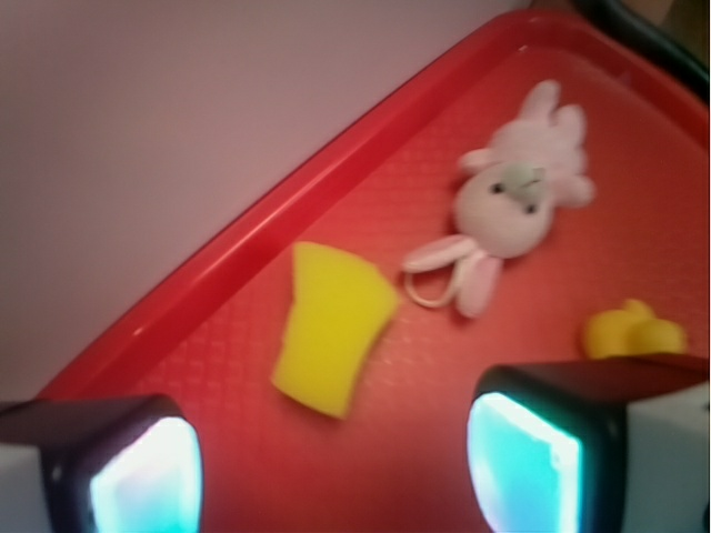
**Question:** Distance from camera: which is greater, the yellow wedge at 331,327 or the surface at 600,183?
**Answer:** I think the surface at 600,183.

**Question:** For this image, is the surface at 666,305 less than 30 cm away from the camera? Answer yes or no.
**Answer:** Yes.

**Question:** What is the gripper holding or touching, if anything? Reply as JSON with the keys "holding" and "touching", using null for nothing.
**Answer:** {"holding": null, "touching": null}

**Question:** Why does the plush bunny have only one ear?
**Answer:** It actually has two ears.

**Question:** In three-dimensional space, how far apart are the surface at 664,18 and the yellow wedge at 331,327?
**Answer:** Close to 27.3 cm.

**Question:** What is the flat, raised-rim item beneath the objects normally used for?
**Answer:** It is a tray, normally used for carrying or serving food and other items.

